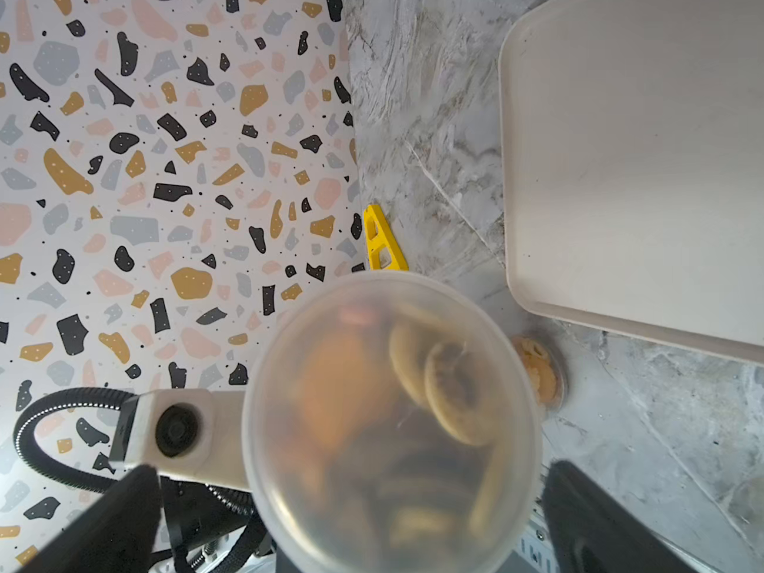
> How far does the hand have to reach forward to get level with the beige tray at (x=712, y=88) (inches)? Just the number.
8.8
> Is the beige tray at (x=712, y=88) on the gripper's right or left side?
right
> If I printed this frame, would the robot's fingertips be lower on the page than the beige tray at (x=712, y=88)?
yes
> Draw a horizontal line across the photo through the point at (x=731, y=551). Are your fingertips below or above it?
above
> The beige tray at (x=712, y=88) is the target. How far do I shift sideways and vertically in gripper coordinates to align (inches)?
9.4 to the right, then 2.6 up
